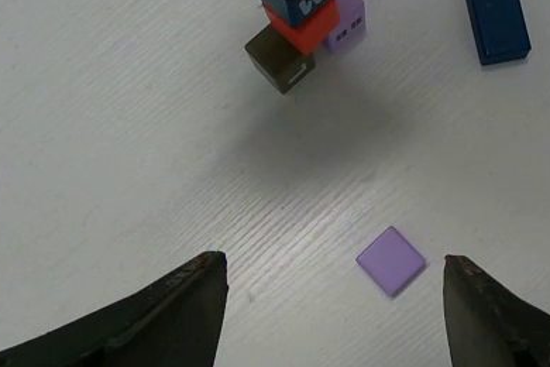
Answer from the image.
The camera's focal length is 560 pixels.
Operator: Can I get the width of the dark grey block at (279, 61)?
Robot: That'd be about 2.3 centimetres.
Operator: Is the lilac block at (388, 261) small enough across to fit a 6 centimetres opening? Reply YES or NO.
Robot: YES
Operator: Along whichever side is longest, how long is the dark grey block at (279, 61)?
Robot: Around 3.8 centimetres, longest side.
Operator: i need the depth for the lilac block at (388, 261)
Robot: About 32.3 centimetres.
